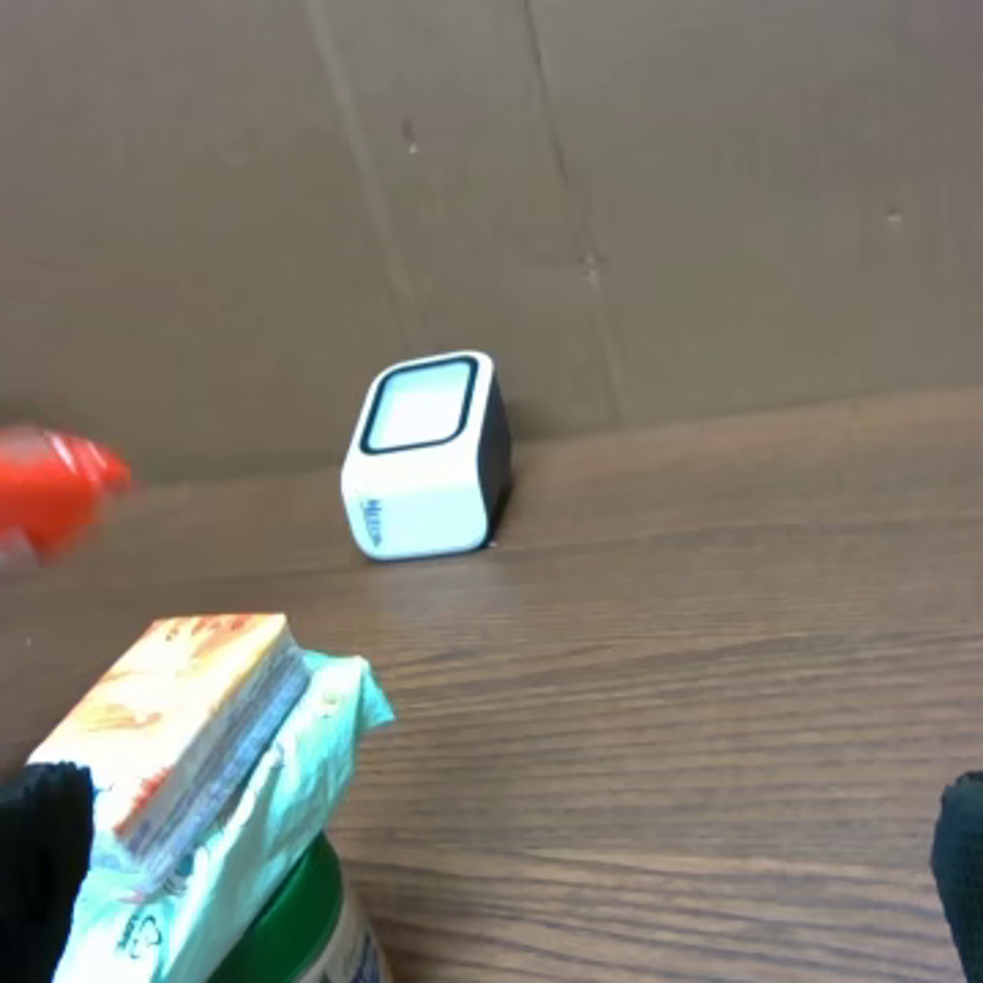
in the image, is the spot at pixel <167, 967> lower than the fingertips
Yes

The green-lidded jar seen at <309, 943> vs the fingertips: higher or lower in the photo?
Lower

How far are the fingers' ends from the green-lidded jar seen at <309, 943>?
Around 17.1cm

